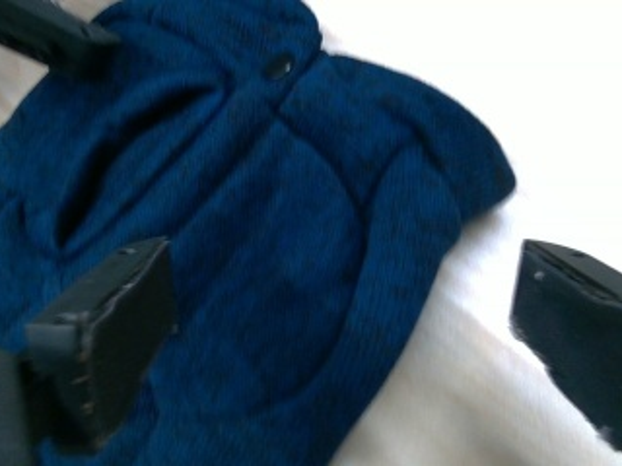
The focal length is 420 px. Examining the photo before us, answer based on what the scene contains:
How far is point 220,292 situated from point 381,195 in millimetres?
57

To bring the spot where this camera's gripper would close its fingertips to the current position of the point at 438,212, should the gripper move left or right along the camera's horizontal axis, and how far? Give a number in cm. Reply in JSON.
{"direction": "right", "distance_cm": 2.8}

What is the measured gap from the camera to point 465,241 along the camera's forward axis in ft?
0.452

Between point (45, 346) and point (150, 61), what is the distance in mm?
143

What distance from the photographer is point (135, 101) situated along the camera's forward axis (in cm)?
15.9

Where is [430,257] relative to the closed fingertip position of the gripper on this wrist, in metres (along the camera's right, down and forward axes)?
(0.025, 0.000, 0.001)

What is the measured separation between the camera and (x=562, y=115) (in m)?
0.144

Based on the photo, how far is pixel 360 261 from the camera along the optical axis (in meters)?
0.121

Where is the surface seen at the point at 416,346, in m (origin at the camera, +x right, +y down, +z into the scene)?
(0.032, 0.035, 0.130)

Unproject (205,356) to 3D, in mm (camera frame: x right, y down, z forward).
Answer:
(-30, 35, 119)

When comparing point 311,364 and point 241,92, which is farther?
point 241,92

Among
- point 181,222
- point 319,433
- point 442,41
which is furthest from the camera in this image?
point 442,41

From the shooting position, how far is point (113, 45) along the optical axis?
15.7 centimetres

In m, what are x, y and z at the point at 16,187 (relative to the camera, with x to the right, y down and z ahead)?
(-0.120, -0.019, 0.170)

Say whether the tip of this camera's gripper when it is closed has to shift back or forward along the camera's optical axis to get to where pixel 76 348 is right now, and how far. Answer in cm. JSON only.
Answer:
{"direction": "back", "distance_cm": 5.1}

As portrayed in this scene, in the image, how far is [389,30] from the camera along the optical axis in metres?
0.173

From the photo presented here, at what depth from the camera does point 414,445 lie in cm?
12.2

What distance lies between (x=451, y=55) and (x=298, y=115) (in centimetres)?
6.8

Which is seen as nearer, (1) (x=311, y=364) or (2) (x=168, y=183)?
(1) (x=311, y=364)

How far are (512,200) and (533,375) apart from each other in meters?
0.054

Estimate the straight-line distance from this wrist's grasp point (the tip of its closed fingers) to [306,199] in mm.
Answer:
27

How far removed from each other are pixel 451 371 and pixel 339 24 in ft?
0.476

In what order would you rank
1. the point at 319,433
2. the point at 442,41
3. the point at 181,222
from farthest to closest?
the point at 442,41 > the point at 181,222 > the point at 319,433

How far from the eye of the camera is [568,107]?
0.145m

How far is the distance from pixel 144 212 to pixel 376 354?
0.287 ft

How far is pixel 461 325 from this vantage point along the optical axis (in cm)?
13.0
